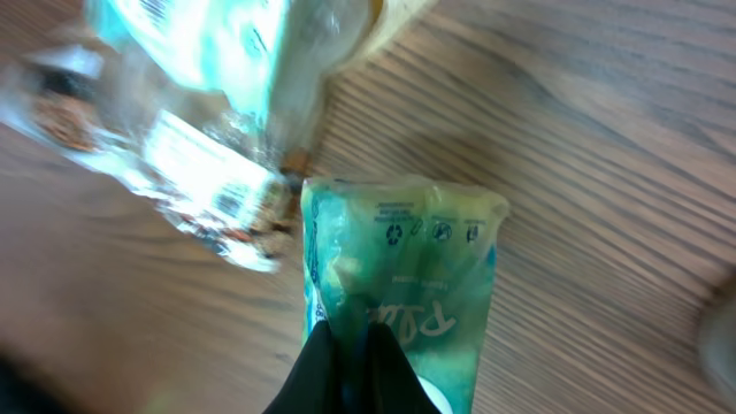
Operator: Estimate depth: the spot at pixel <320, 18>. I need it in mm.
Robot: Looking through the camera, the spot at pixel <320, 18> is about 130 millimeters away.
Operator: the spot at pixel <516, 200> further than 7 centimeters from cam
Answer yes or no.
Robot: Yes.
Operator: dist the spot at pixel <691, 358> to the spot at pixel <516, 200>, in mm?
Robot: The segment joining the spot at pixel <691, 358> and the spot at pixel <516, 200> has a length of 93 millimeters.
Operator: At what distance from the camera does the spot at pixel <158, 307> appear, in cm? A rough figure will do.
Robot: The depth of the spot at pixel <158, 307> is 25 centimeters.
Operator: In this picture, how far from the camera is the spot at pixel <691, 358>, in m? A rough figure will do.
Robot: The distance between the lens and the spot at pixel <691, 358> is 0.15 meters.
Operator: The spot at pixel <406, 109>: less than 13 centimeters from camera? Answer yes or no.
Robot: No.
